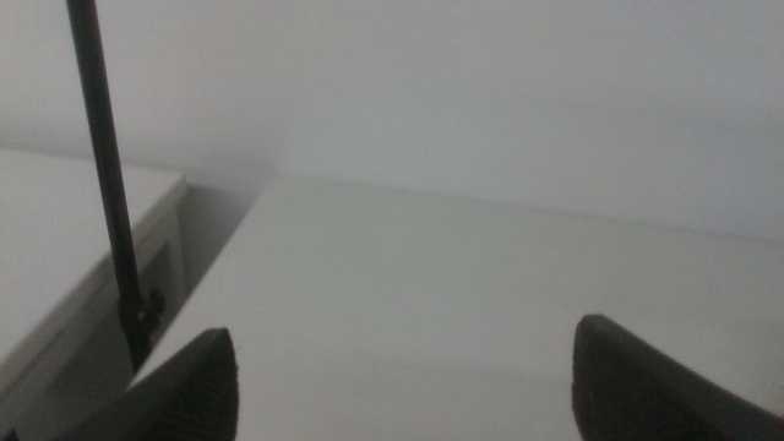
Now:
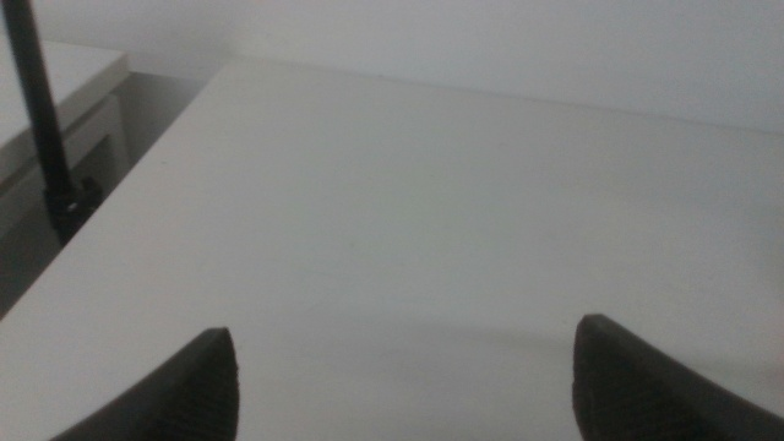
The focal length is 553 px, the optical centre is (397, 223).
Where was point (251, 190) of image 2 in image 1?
[292, 310]
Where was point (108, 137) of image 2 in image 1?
[167, 246]
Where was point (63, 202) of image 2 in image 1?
[132, 311]
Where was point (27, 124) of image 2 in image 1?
[108, 250]
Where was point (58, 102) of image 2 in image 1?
[133, 226]
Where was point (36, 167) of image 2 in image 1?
[112, 282]
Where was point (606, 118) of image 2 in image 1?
[606, 229]
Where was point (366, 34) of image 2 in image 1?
[392, 156]
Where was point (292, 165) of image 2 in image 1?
[326, 285]
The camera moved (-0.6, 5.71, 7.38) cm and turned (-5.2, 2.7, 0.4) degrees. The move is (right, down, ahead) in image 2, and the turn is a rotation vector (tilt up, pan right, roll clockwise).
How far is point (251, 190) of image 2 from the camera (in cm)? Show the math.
In image 1: (292, 310)
Lens distortion: small
Corrected for the turn = (292, 310) rotated by (5.2, -2.7, -0.4) degrees = (266, 261)
Shift in y = 261 - 190 = 71 px
Pixels from centre = 261 - 223 = 38 px
Depth = (focal length · move down - pixels from centre · move ahead) / shift = (553 · 5.71 - 38 · 7.38) / 71 = (3157.63 - 280.44) / 71 = 2877.19 / 71 = 40.5 cm
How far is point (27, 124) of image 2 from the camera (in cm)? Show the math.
In image 1: (108, 250)
Lens distortion: small
Corrected for the turn = (108, 250) rotated by (5.2, -2.7, -0.4) degrees = (74, 202)
Shift in y = 202 - 124 = 78 px
Pixels from centre = 202 - 223 = -21 px
Depth = (focal length · move down - pixels from centre · move ahead) / shift = (553 · 5.71 - (-21) · 7.38) / 78 = (3157.63 - (-154.98)) / 78 = 3312.61 / 78 = 42.5 cm
